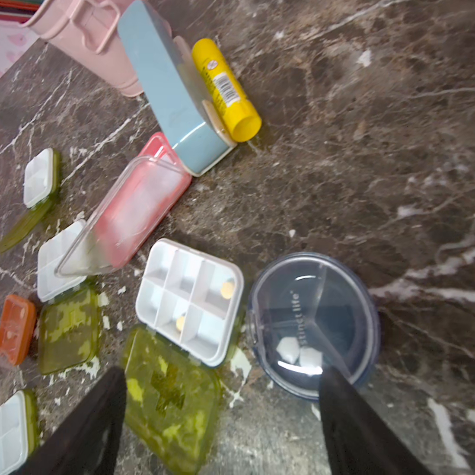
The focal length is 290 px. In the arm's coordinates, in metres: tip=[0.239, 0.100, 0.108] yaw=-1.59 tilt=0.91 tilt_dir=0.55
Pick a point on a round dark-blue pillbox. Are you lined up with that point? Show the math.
Round dark-blue pillbox: pixel (314, 320)
Going straight down, the gripper lands at: (304, 350)
Offset right in the picture ≈ 0.007 m
Offset up in the picture ≈ 0.014 m
Picture right, in the arm's axes = (cos(yaw), sin(yaw)) = (cos(-1.59), sin(-1.59)) = (-0.019, -1.000)
Picture up, in the arm's axes = (-sin(yaw), cos(yaw)) = (1.000, -0.019)
Move = offset right × picture right + offset up × picture up = 0.007 × (-0.019, -1.000) + 0.014 × (1.000, -0.019) = (0.014, -0.007) m
Goal = tip + move = (0.239, 0.100) + (0.014, -0.007) = (0.253, 0.093) m
Distance to move = √(0.014² + (-0.007)²) = 0.016 m
Lined up (within 0.02 m)? 0.016 < 0.02, so yes
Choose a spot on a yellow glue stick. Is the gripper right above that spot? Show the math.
Yellow glue stick: pixel (227, 90)
Going straight down, the gripper lands at: (304, 350)
Offset right in the picture ≈ -0.045 m
Offset up in the picture ≈ 0.170 m
Picture right, in the arm's axes = (cos(yaw), sin(yaw)) = (cos(-1.59), sin(-1.59)) = (-0.019, -1.000)
Picture up, in the arm's axes = (-sin(yaw), cos(yaw)) = (1.000, -0.019)
Move = offset right × picture right + offset up × picture up = -0.045 × (-0.019, -1.000) + 0.170 × (1.000, -0.019) = (0.171, 0.042) m
Goal = tip + move = (0.239, 0.100) + (0.171, 0.042) = (0.410, 0.142) m
Distance to move = √(0.171² + 0.042²) = 0.176 m
Lined up (within 0.02 m)? 0.176 ≥ 0.02, so no
